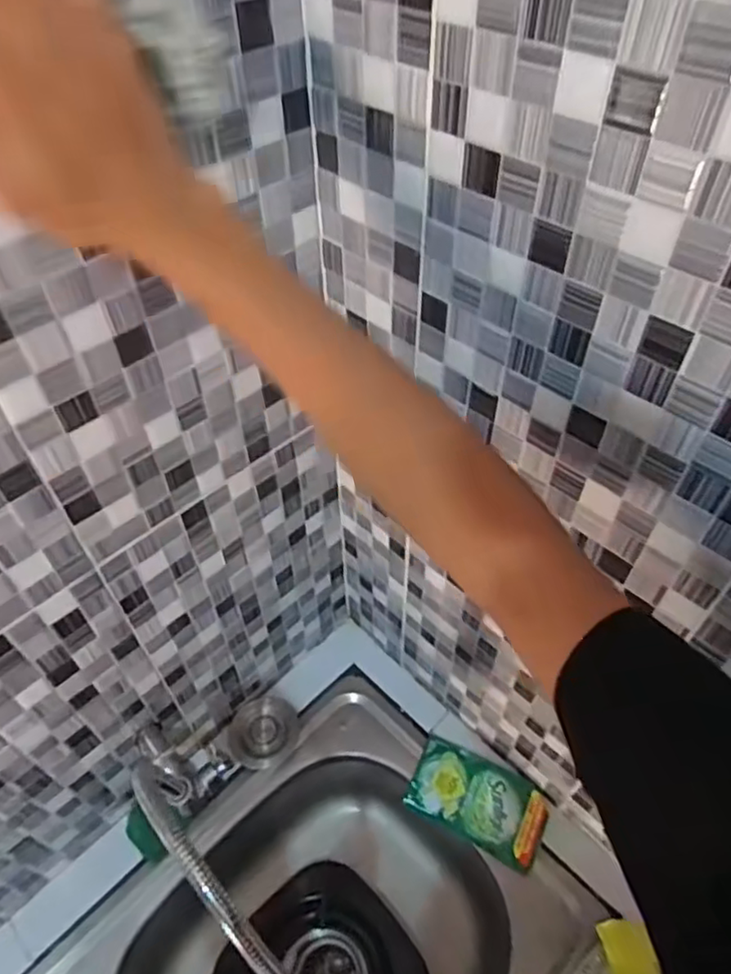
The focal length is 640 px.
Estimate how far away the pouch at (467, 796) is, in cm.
73.2
